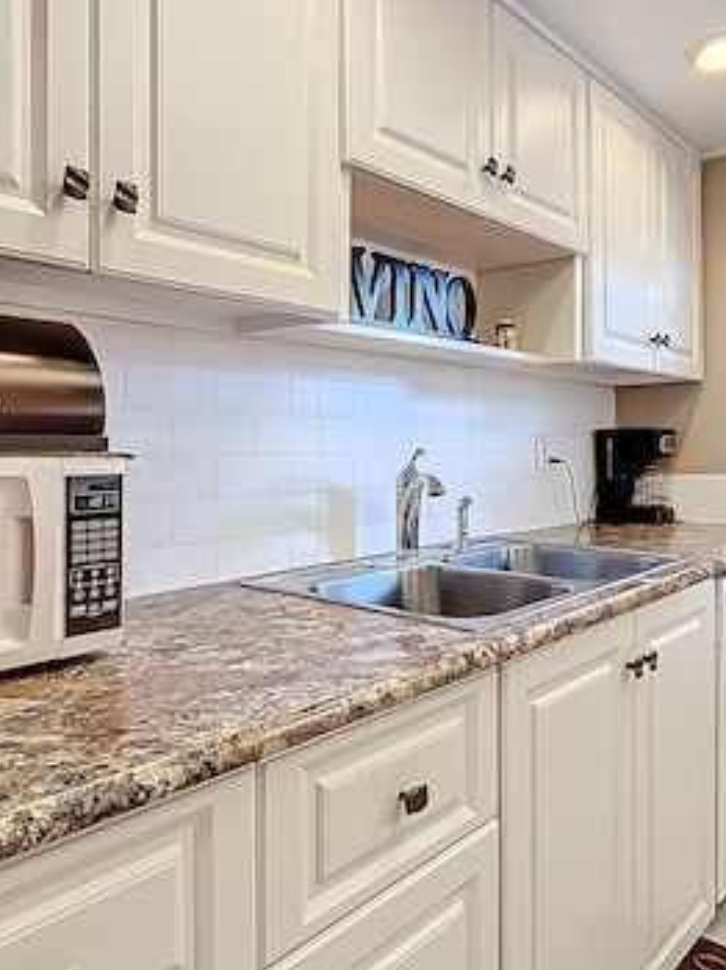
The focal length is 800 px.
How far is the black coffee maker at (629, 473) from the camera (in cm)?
272.9
